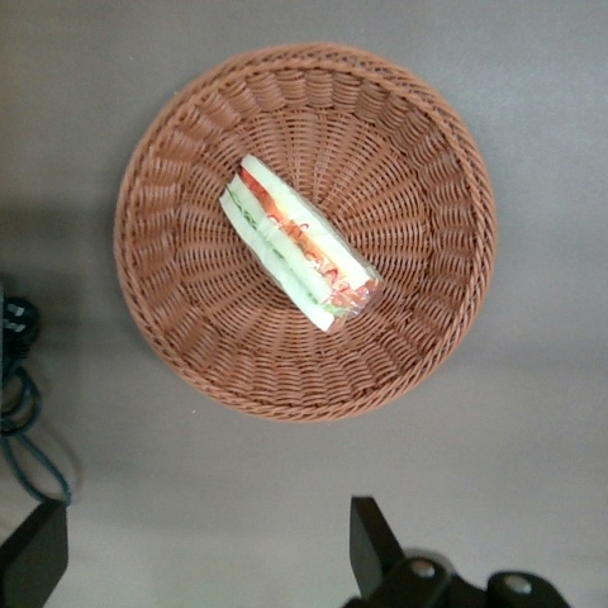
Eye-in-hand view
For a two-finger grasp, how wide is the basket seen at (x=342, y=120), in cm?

29.2 cm

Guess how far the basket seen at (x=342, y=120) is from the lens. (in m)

0.388 m

